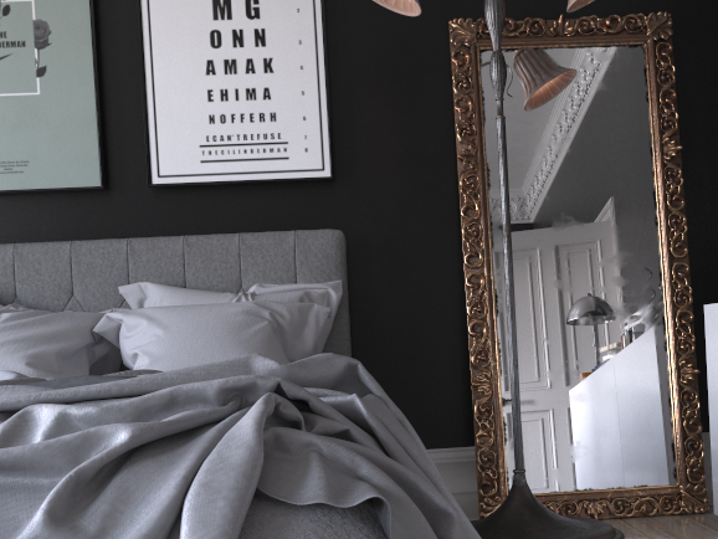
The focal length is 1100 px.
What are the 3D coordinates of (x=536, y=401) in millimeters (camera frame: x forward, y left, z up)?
(4632, -754, -562)

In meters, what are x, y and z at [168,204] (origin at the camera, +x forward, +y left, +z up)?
(4.87, 0.81, 0.27)

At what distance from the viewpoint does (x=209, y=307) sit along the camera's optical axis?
13.9 ft

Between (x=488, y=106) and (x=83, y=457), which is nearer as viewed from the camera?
(x=83, y=457)

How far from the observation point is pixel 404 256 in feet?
15.9

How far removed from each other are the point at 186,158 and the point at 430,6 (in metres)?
1.25

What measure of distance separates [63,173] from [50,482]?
289cm

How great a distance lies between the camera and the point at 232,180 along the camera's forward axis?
4823 mm

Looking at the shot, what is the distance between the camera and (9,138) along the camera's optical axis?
4.85 meters

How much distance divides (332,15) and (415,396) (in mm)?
1696

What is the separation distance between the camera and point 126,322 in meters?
4.26

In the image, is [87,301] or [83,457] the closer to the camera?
[83,457]

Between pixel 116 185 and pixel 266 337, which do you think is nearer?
pixel 266 337

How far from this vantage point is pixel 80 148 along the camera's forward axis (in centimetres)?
484

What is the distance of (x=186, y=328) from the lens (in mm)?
4114

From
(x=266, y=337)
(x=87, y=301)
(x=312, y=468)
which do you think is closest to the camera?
(x=312, y=468)

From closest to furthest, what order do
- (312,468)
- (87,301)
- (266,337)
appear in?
(312,468)
(266,337)
(87,301)

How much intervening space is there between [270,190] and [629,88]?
1.63m

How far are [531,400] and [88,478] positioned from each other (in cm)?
284

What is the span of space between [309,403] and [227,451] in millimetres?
284

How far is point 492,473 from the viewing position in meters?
4.58

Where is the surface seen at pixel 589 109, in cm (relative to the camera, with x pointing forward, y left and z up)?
(483, -101, 70)

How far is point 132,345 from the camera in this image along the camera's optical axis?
165 inches
